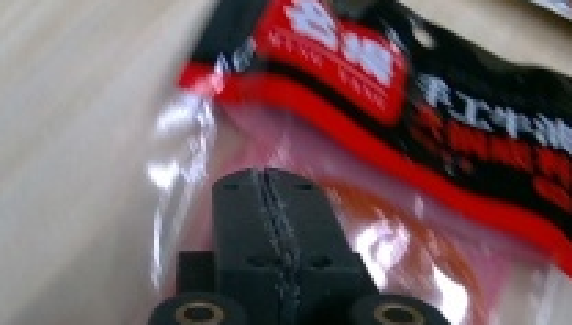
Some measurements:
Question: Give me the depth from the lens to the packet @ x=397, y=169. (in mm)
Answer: 153 mm

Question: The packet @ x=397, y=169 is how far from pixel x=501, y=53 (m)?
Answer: 0.068 m

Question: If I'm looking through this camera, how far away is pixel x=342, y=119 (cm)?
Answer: 15.0 cm

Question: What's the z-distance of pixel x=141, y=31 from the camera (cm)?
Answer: 16.4 cm

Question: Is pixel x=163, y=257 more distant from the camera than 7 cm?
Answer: yes

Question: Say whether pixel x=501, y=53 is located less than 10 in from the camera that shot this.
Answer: yes

